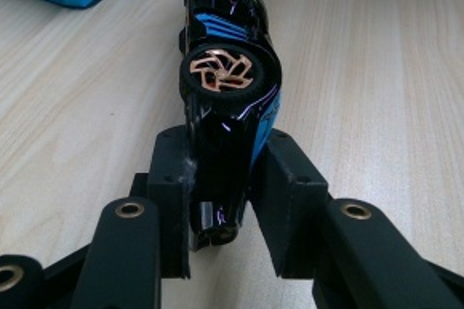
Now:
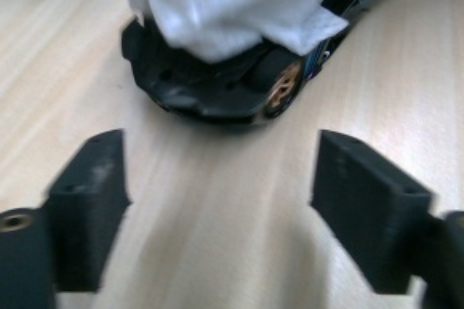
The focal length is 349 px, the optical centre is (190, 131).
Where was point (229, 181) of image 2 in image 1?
hidden
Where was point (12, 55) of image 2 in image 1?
[8, 81]
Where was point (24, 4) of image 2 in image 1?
[21, 34]
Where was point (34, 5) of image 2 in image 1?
[30, 36]
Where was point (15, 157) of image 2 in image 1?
[11, 178]
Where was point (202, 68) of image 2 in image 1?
moved
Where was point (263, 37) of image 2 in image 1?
moved
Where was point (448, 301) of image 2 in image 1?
on the gripper
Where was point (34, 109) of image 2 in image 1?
[30, 133]
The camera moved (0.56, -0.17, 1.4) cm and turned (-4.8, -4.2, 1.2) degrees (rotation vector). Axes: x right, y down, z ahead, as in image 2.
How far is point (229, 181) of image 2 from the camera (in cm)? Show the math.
Match in image 1: hidden, so can't triangulate
Depth by eye ≈ 12.5 cm
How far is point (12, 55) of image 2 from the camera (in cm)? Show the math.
Match in image 1: (8, 81)
Lens distortion: small
Without the rotation = (8, 81) rotated by (4.8, 4.2, -1.2) degrees = (36, 57)
Disparity in x = 36 − 12 = 24 px
Pixels from centre = 36 − 190 = -154 px
Depth = (focal length × move right − pixels from centre × move ahead) / disparity = (349 × 0.56 − (-154) × 1.4) / 24 = (195.44 − (-215.6)) / 24 = 411.04 / 24 = 17.1 cm
